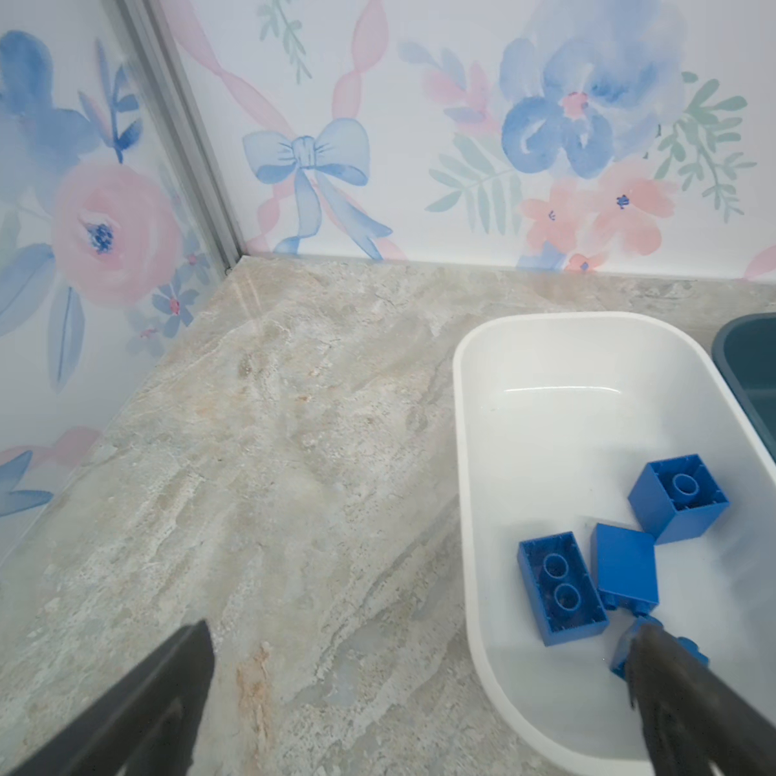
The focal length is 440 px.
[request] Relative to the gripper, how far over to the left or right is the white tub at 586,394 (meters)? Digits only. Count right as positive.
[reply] 0.135
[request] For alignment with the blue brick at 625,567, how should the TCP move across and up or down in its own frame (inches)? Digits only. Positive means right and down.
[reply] 4.7, 4.1
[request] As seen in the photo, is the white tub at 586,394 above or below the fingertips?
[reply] Above
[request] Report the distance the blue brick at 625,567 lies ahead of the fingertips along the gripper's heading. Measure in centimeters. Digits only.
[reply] 11.7
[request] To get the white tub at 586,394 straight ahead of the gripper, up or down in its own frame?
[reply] down
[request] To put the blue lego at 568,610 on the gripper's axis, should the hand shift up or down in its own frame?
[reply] down
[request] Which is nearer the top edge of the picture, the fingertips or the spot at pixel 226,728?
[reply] The fingertips
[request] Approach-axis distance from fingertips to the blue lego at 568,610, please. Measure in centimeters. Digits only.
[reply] 9.4
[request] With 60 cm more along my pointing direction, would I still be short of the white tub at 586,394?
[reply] No
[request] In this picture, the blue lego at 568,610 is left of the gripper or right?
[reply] right
